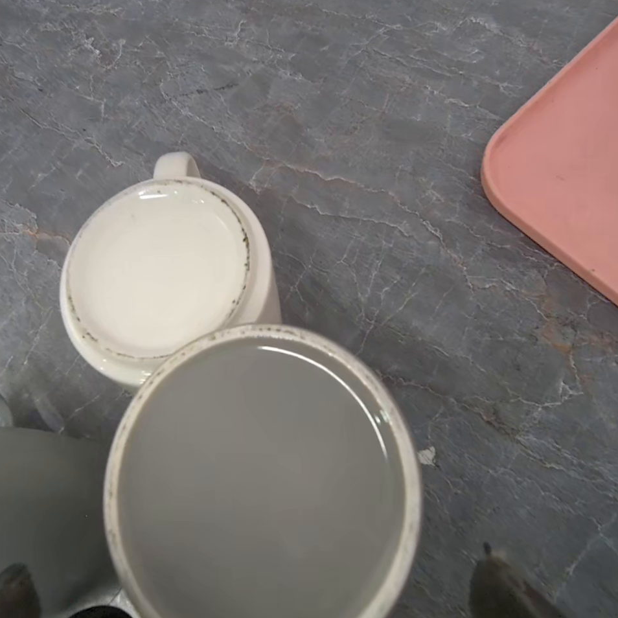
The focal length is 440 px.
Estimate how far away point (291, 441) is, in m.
0.107
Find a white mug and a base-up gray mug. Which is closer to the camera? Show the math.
White mug: at (159, 275), depth ≈ 16.0 cm
Base-up gray mug: at (263, 504), depth ≈ 10.3 cm
Comparison: 10.3 < 16.0
Answer: base-up gray mug
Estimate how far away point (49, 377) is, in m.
0.242
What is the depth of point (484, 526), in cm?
19.5
